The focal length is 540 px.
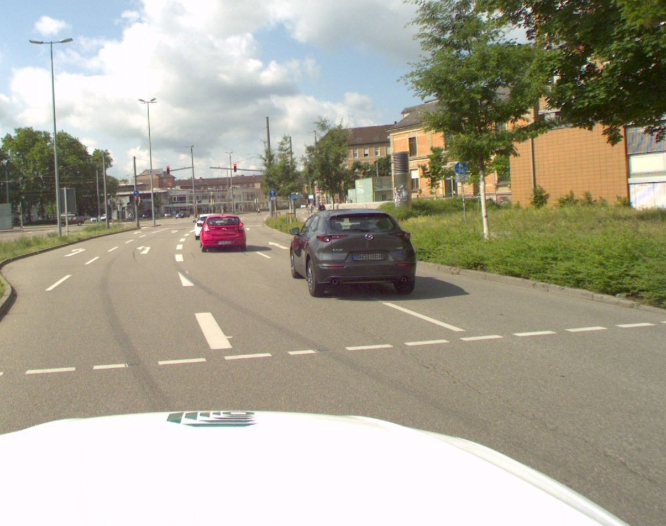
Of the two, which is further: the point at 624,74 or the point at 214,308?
the point at 624,74

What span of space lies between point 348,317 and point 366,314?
0.38m

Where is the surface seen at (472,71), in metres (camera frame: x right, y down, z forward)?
(2.91, -4.17, 12.49)

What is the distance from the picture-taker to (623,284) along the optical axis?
936 centimetres

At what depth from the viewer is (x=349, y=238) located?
345 inches

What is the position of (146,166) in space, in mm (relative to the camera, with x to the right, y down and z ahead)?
(-18763, -9485, 50555)

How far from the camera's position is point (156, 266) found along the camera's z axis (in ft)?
49.8

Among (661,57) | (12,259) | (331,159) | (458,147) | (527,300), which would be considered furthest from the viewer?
(331,159)

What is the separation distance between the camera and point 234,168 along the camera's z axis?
53591 mm

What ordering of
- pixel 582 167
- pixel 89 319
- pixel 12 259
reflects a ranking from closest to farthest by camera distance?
pixel 89 319 < pixel 12 259 < pixel 582 167

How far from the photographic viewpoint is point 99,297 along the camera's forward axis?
9347mm

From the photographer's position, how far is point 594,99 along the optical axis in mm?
17614

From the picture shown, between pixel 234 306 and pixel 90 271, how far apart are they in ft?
24.4

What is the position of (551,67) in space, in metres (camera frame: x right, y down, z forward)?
(5.87, -5.48, 16.48)

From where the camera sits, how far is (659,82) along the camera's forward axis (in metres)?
20.0

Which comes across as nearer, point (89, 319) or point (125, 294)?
point (89, 319)

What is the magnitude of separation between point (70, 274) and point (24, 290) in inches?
116

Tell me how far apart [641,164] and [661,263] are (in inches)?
962

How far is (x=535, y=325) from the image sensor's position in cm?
754

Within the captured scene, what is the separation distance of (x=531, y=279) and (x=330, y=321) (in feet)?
15.4

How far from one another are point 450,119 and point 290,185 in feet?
73.2

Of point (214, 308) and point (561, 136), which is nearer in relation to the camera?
point (214, 308)

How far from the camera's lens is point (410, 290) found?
9653mm
